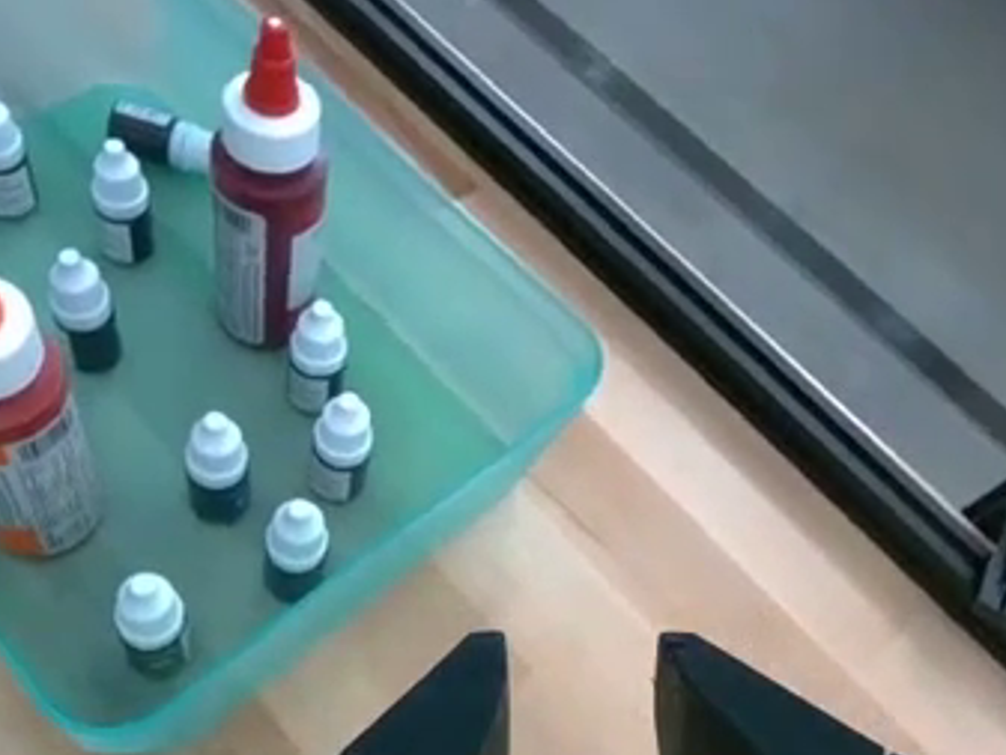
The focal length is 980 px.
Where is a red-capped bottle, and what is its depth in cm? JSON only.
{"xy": [264, 153], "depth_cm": 27.4}
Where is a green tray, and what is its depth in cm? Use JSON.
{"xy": [476, 356], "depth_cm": 34.6}
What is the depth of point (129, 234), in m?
0.340
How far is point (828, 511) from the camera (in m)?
0.373
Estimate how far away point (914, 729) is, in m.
0.335
